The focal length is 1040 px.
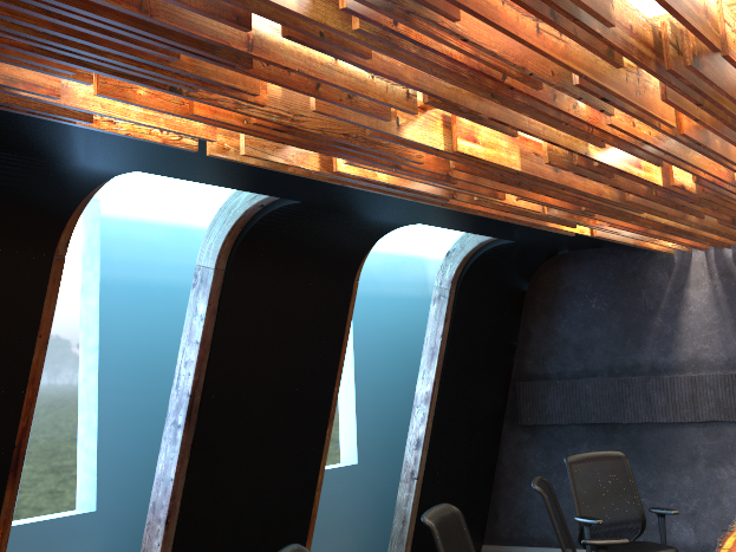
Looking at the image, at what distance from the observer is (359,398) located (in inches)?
416

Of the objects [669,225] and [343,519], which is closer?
[669,225]

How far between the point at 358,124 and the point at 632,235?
5.04 meters

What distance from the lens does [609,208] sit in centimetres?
715

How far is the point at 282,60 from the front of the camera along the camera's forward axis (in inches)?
134

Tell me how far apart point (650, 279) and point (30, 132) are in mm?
7286

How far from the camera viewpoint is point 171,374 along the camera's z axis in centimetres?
840

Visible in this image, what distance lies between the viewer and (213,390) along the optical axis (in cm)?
731

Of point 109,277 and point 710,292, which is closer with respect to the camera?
point 109,277

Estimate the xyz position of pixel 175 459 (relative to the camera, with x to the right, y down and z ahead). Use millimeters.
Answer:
(-1282, 1206, 7202)

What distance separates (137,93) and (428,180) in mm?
2143

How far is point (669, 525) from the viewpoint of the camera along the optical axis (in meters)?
10.3

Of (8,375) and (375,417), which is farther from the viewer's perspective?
(375,417)

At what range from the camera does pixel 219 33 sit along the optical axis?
3137 mm

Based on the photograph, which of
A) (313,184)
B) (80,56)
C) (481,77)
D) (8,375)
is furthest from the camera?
(313,184)

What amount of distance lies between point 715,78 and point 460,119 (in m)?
1.38

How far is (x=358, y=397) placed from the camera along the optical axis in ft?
34.6

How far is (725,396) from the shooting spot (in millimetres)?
10015

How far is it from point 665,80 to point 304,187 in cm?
298

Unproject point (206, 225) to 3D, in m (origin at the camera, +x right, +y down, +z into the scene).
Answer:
(-1.37, -0.44, 8.85)

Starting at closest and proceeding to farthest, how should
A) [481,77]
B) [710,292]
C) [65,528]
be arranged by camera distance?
[481,77], [65,528], [710,292]

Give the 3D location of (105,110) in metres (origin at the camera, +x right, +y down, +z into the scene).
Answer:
(-1.00, -0.63, 3.95)

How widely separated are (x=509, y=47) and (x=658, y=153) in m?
2.04
